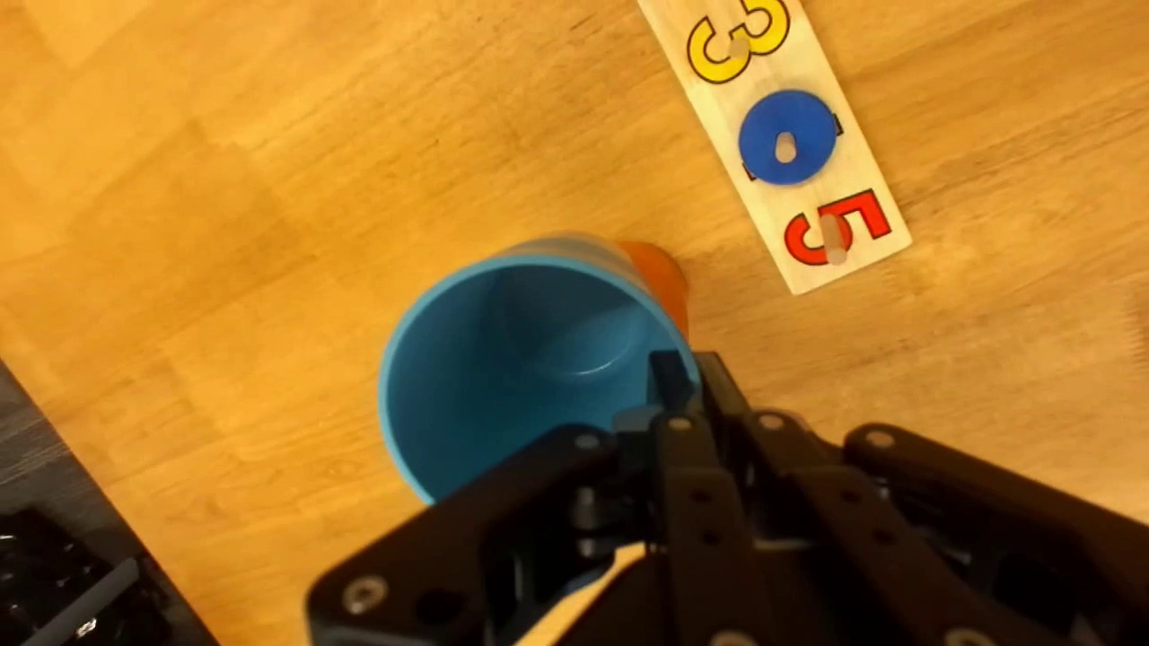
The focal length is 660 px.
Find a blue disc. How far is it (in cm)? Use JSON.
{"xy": [790, 117], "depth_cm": 26.3}
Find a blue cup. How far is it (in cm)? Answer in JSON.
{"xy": [534, 369], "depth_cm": 24.1}
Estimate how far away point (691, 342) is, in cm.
33.3
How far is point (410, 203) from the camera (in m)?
0.345
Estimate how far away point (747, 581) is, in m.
0.077
